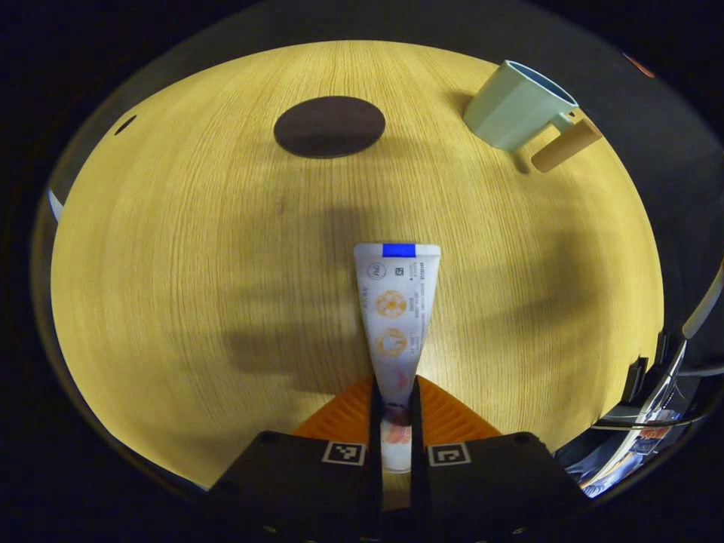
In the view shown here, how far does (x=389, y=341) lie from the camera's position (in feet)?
0.376

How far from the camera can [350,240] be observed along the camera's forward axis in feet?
0.506

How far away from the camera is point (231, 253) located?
0.145 meters

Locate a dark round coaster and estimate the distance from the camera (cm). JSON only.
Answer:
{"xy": [329, 126], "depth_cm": 16.4}

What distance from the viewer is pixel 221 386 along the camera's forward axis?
0.428 feet

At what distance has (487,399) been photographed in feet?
0.480

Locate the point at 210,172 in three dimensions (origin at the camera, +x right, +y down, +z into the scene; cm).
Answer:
(-12.3, -8.8, 14.8)

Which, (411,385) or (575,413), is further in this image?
(575,413)

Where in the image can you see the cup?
(516, 105)

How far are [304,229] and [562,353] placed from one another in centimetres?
25.8

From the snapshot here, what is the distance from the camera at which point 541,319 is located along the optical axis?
160mm

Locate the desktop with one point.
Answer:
(177, 264)

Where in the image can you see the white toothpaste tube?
[396, 309]

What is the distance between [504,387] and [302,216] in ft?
0.699

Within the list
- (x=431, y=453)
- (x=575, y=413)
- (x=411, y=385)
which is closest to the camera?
(x=431, y=453)

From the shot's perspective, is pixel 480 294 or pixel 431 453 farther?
pixel 480 294

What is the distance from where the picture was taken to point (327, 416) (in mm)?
95

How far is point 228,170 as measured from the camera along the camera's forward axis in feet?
0.490

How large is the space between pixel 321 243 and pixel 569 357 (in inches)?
10.25

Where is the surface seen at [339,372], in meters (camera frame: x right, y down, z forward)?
(-0.016, 0.073, 0.141)

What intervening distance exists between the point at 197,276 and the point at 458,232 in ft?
0.622
